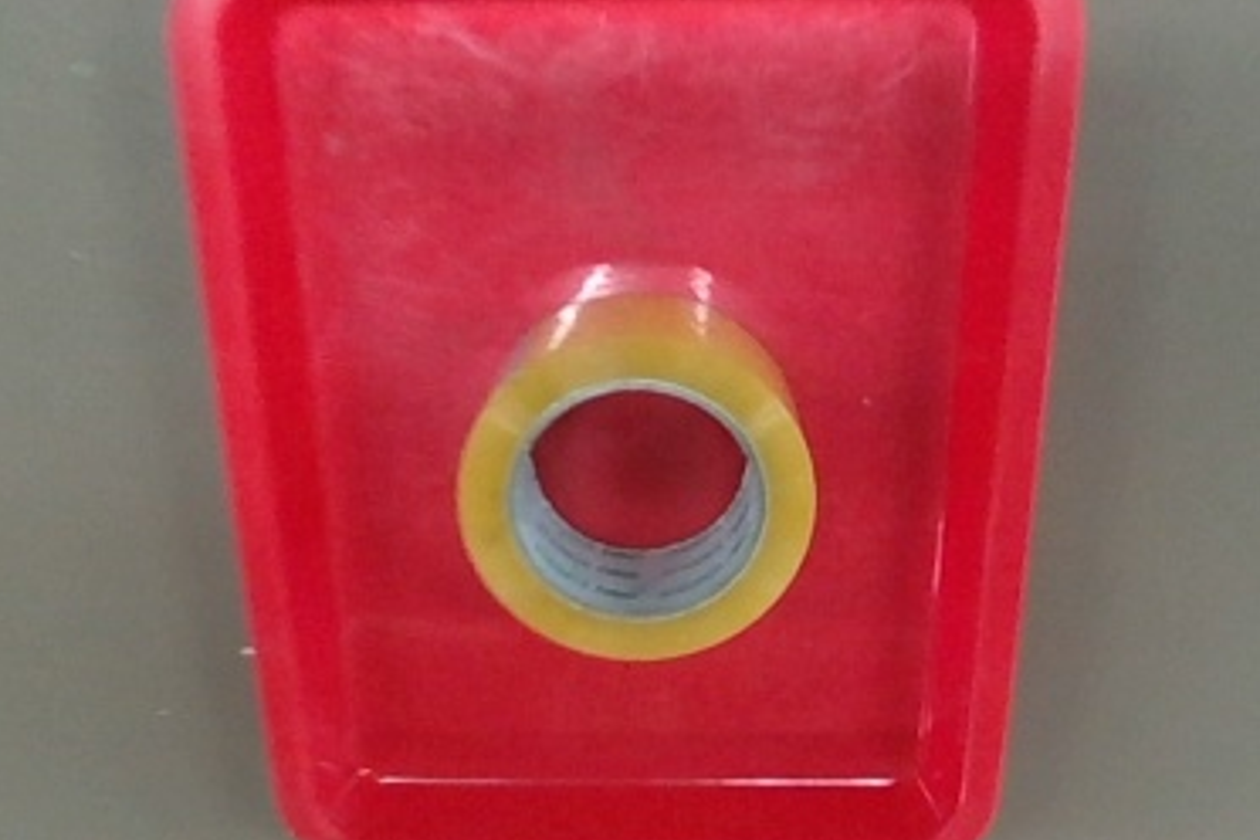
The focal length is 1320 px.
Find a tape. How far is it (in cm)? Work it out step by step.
Position in the image: (604, 601)
Edge pixels: (636, 296), (636, 658)
Span in the image = 658 − 296 = 362 px
Real span ≈ 11.8 cm
Depth = focal length × real span ÷ span in the image = 1320 × 11.8 ÷ 362 = 43.0 cm
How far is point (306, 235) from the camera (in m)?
0.429
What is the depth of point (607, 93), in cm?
40.9
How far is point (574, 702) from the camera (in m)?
0.495
